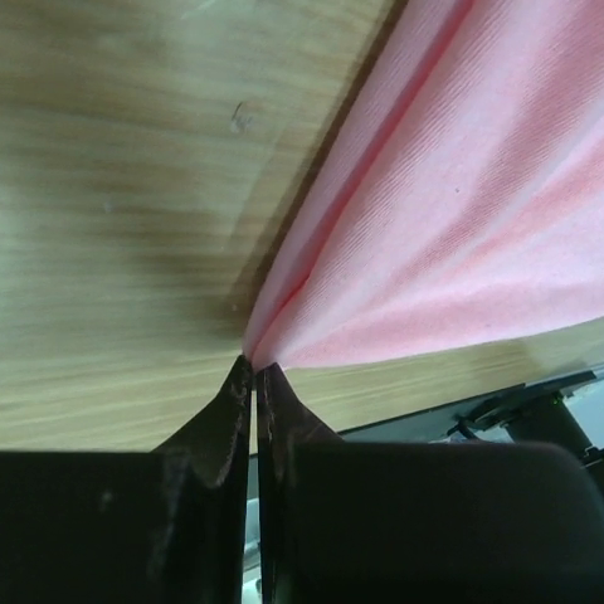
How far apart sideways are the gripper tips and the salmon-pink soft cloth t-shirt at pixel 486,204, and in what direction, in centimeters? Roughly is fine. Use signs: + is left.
-6
